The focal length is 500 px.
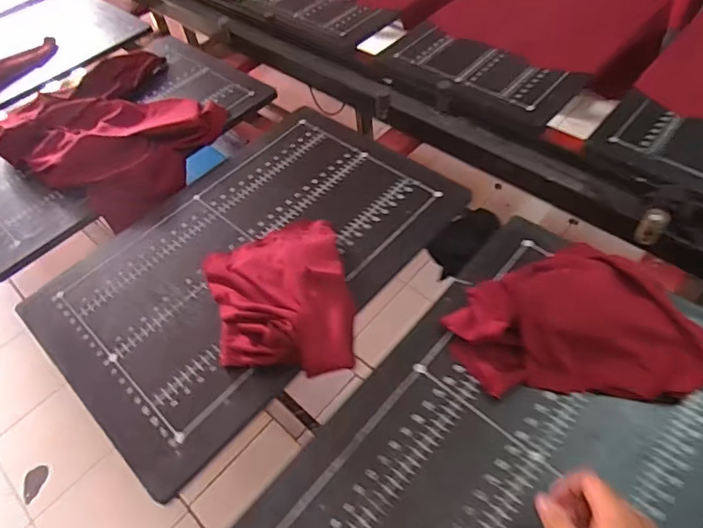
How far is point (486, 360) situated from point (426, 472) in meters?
0.146

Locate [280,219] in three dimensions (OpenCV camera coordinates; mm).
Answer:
(-113, -72, 803)

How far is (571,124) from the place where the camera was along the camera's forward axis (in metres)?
2.099

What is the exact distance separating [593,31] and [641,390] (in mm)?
1629

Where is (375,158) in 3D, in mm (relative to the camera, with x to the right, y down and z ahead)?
(42, -184, 859)

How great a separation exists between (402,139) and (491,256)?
0.306m

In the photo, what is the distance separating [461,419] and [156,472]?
0.351 meters

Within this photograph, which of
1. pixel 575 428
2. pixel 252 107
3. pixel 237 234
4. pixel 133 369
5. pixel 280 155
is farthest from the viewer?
pixel 252 107

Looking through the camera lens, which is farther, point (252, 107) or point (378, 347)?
point (252, 107)

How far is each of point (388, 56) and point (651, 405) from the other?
2.755 feet

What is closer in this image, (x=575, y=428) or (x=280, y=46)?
(x=575, y=428)

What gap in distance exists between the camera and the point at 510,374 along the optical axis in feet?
1.946

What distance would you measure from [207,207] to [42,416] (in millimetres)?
1276

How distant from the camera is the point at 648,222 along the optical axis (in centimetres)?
66.7

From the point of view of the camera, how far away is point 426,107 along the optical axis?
908 mm

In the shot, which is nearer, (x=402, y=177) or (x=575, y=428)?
(x=575, y=428)

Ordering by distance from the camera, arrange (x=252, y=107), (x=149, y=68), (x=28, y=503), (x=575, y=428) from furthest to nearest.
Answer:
(x=28, y=503)
(x=149, y=68)
(x=252, y=107)
(x=575, y=428)

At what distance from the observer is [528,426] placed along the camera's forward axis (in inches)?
22.46

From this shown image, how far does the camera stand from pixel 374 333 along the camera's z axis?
2.267 ft

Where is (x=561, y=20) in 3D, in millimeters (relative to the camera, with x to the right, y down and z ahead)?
(777, -902, 1780)

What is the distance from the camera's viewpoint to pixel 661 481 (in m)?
0.521

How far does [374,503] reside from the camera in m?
0.542

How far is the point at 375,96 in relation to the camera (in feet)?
2.992
